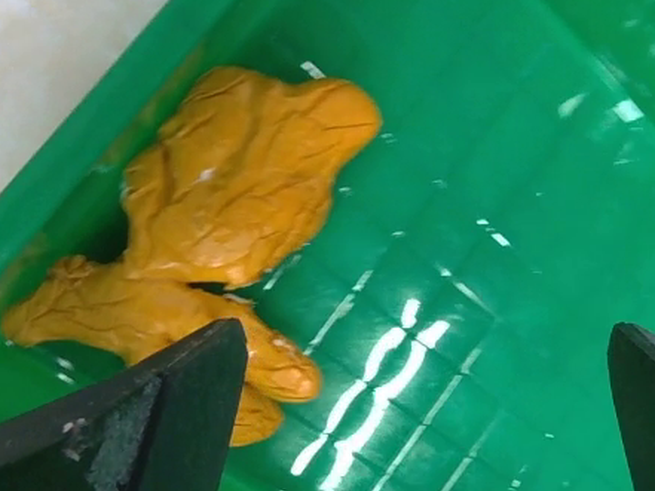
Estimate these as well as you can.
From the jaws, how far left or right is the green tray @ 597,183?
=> 74 mm to the right or so.
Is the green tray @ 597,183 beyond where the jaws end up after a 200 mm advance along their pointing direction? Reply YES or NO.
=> NO.
